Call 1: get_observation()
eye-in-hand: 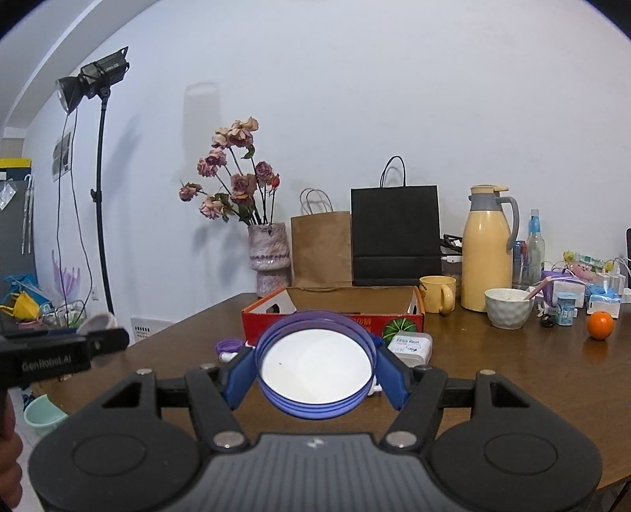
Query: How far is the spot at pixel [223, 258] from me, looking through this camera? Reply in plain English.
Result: Roughly 43.1 in from the viewpoint.
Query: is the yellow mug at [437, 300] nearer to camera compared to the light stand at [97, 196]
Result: yes
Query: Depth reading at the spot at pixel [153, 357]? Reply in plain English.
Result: About 19.7 in.
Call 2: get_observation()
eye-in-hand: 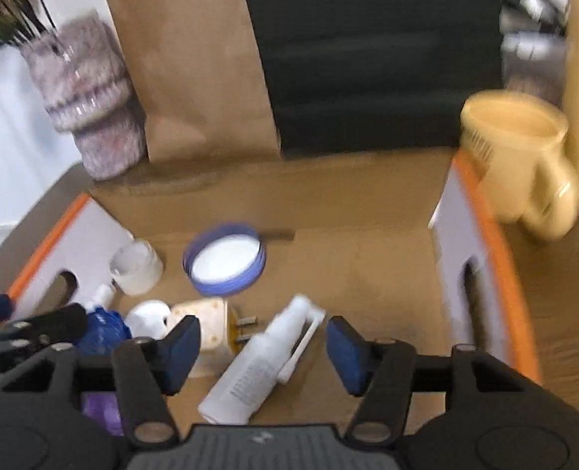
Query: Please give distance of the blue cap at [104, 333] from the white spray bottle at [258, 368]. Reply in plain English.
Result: About 4.4 in apart.
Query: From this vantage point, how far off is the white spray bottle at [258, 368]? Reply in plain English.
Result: Looks like 7.8 in.
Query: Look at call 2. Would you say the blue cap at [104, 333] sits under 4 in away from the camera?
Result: no
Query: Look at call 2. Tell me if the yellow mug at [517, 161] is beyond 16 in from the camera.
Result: no
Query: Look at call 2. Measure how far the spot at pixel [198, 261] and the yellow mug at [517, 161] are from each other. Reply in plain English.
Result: Estimated: 10.6 in.
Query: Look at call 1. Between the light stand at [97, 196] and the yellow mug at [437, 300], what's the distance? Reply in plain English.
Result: Around 45.3 in.
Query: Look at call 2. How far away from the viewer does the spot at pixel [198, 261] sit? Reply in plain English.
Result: 11.9 in.
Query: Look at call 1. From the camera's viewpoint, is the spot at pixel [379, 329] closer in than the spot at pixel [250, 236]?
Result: yes
